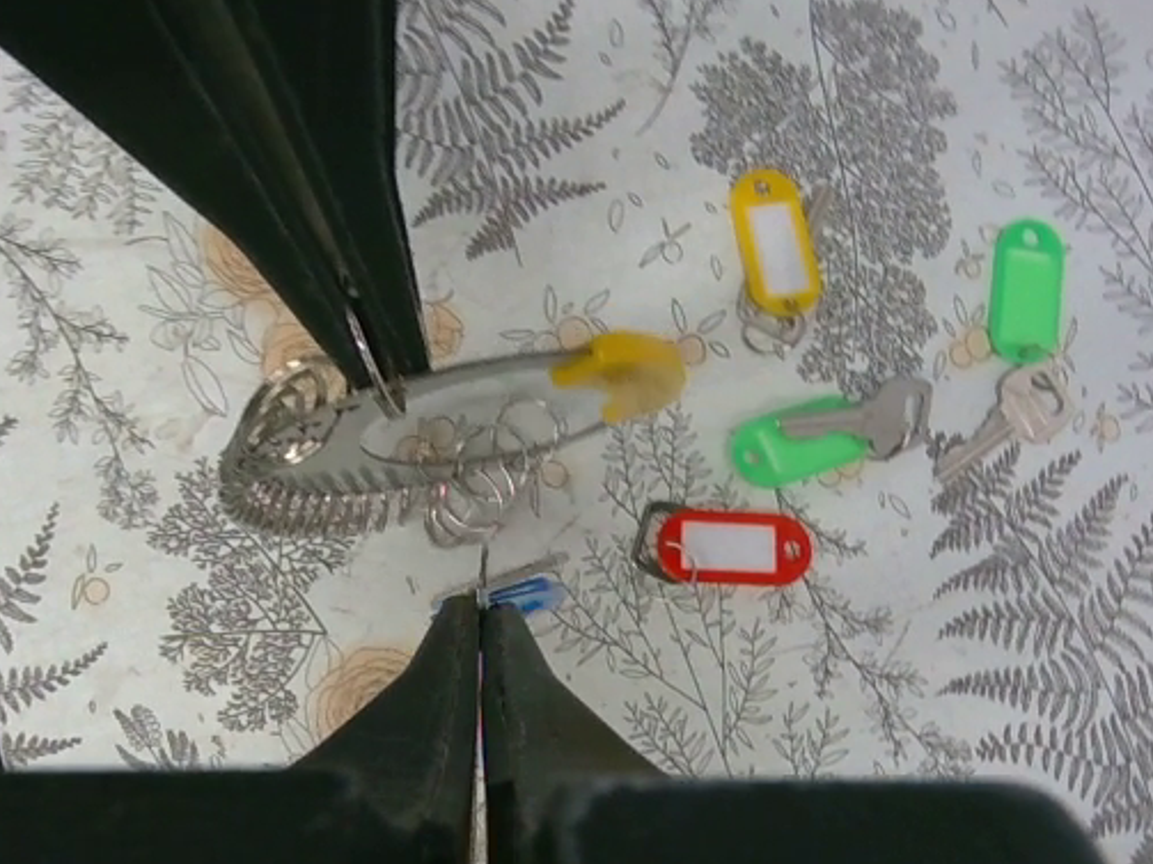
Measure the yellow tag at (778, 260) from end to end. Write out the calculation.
Real span ≈ 4.8 cm
Endpoints: (760, 169), (790, 315)
Apparent span = √((790 − 760)² + (315 − 169)²) = 149 px
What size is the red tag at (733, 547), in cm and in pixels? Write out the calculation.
Real span ≈ 4.8 cm
Endpoints: (658, 543), (809, 552)
Apparent span = √((809 − 658)² + (552 − 543)²) = 151 px
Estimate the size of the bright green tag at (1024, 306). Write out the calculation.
Real span ≈ 4.8 cm
Endpoints: (1022, 363), (1029, 221)
Apparent span = √((1029 − 1022)² + (363 − 221)²) = 142 px
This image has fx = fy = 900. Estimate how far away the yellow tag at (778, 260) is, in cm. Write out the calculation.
Distance from the camera = focal length × real span ÷ apparent span = 900 × 4.8 ÷ 149 = 29.0 cm
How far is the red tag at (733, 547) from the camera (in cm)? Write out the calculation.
Distance from the camera = focal length × real span ÷ apparent span = 900 × 4.8 ÷ 151 = 28.6 cm
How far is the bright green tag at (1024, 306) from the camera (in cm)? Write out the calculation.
Distance from the camera = focal length × real span ÷ apparent span = 900 × 4.8 ÷ 142 = 30.4 cm
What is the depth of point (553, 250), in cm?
27.6
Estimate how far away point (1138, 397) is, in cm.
29.0
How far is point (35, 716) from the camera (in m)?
0.256
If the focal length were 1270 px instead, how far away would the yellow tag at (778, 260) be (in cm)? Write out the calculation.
Distance from the camera = focal length × real span ÷ apparent span = 1270 × 4.8 ÷ 149 = 40.9 cm
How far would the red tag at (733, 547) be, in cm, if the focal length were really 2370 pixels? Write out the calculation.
Distance from the camera = focal length × real span ÷ apparent span = 2370 × 4.8 ÷ 151 = 75.3 cm
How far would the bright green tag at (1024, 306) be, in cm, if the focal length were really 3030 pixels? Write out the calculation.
Distance from the camera = focal length × real span ÷ apparent span = 3030 × 4.8 ÷ 142 = 102.4 cm
